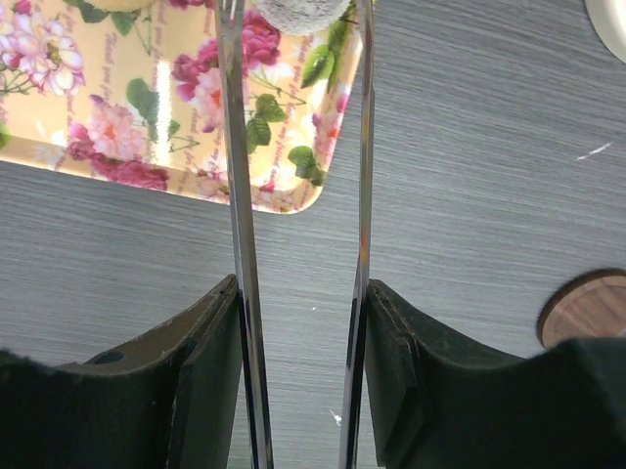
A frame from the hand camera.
The Euclidean distance from the gripper fingertips to the wooden coaster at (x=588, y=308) is 27.8 centimeters.
